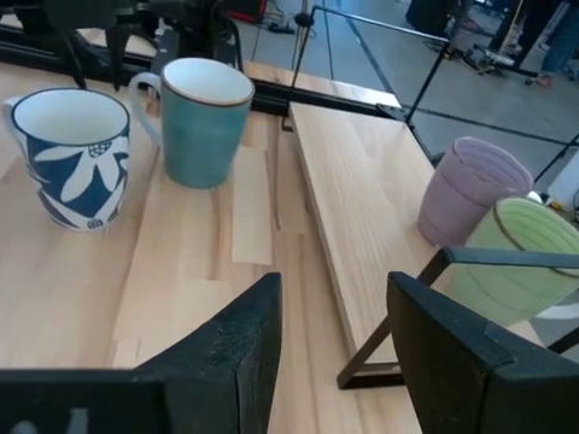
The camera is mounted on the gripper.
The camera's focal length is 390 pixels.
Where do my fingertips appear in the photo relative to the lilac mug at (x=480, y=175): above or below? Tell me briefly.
In the photo, the fingertips are below the lilac mug at (x=480, y=175).
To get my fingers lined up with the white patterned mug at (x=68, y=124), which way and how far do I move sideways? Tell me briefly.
22.1 centimeters to the left, more or less.
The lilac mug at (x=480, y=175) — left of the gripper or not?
no
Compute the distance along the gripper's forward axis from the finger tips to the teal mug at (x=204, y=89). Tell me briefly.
Around 32.6 centimeters forward.
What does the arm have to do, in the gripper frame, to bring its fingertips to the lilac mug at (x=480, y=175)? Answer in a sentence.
Go 15.5 centimeters to the right, 3.4 centimeters down and 25.8 centimeters forward.
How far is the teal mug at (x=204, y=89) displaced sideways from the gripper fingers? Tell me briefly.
11.2 centimeters to the left, roughly.
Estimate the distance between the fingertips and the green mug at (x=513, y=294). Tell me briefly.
Something like 25.6 centimeters.
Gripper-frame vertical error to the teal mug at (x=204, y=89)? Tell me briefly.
It's 3.9 centimeters up.
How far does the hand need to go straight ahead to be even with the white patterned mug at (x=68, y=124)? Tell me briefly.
Approx. 25.9 centimeters.
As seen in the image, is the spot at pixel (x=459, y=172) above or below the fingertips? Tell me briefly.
In the image, the spot at pixel (x=459, y=172) is above the fingertips.
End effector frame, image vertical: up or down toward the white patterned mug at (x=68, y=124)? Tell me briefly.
Looks like up.
